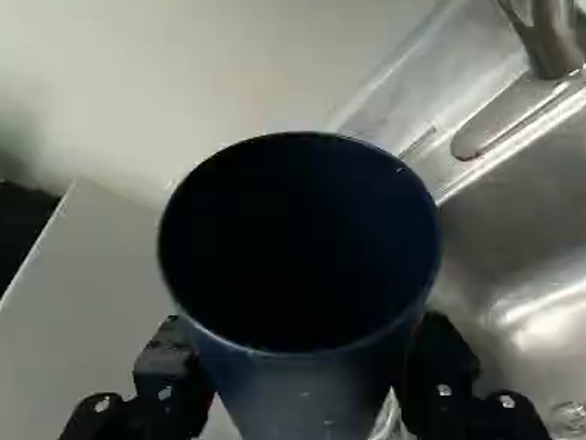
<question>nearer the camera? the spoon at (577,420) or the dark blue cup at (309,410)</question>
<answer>Of the spoon at (577,420) and the dark blue cup at (309,410), the lower depth value goes to the dark blue cup.</answer>
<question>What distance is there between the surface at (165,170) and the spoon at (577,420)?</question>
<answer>The 3D distance between the surface at (165,170) and the spoon at (577,420) comes to 60.5 cm.</answer>
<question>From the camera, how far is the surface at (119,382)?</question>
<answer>The camera depth at the surface at (119,382) is 38.8 cm.</answer>
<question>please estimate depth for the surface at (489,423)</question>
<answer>The estimated depth of the surface at (489,423) from the camera is 11.0 cm.</answer>
